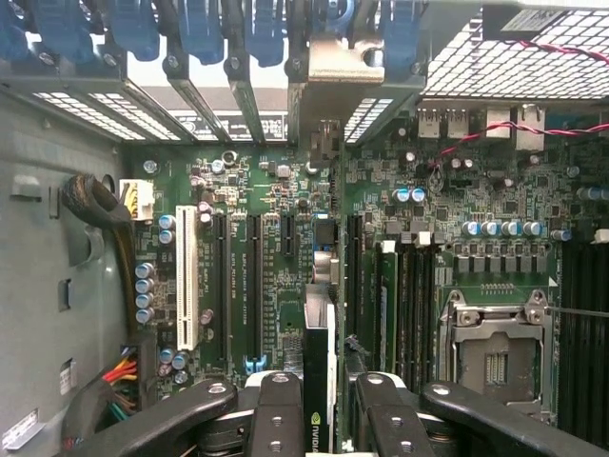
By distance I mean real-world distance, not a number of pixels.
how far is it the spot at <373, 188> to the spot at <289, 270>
7.4 cm
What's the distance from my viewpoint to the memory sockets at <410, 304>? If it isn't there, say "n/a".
23.6 cm
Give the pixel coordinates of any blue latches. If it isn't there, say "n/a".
<200, 29>
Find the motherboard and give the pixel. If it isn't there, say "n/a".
<265, 181>
